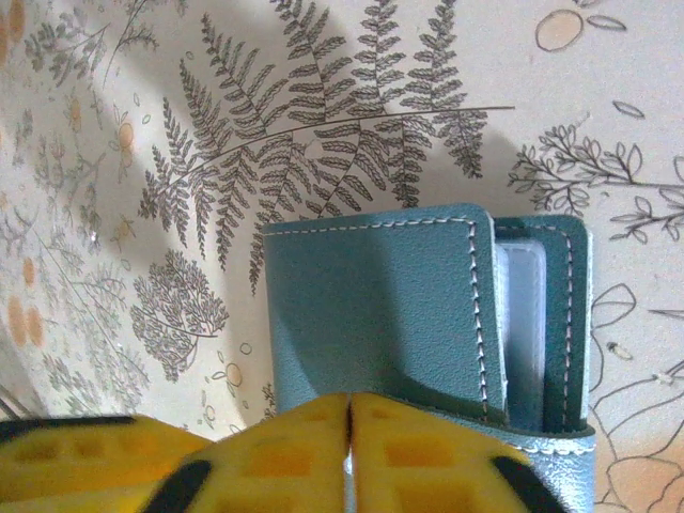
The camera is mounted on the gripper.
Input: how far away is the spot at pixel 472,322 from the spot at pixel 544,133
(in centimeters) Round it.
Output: 4 cm
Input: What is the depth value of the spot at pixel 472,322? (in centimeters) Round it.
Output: 8 cm
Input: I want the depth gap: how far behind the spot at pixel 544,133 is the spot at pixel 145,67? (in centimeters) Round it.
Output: 9 cm
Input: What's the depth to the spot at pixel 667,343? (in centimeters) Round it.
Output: 8 cm
